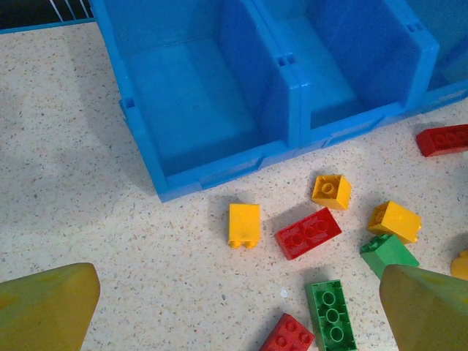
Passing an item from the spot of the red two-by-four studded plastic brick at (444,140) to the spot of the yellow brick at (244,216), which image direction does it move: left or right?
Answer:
left
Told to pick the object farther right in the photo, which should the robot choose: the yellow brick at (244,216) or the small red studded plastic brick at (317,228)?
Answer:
the small red studded plastic brick
